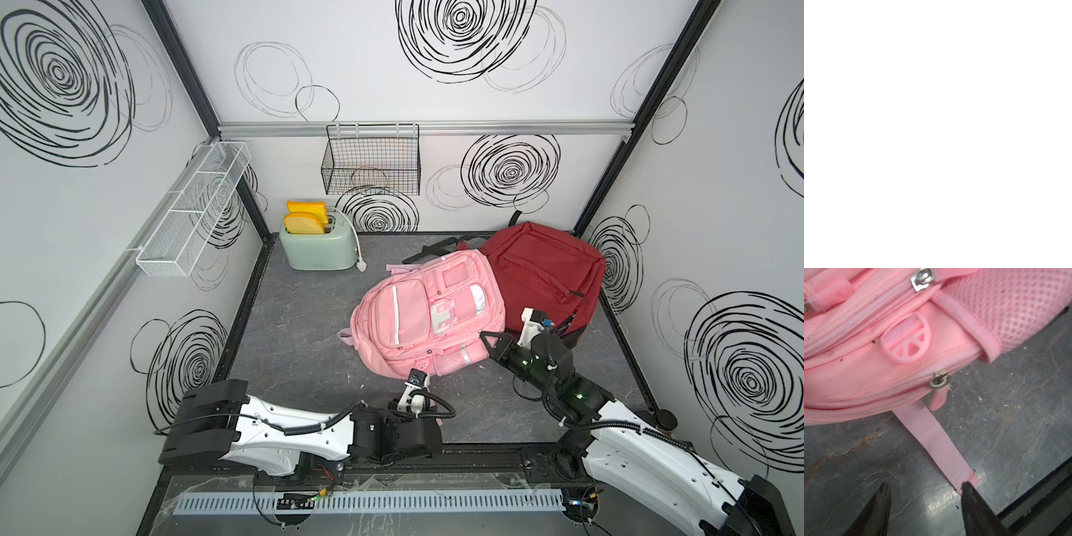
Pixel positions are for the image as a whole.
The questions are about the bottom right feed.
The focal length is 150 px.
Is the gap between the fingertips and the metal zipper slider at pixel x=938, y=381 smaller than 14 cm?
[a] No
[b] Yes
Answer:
[b] Yes
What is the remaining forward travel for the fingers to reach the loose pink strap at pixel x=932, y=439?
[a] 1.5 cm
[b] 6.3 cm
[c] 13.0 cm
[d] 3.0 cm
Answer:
[b] 6.3 cm
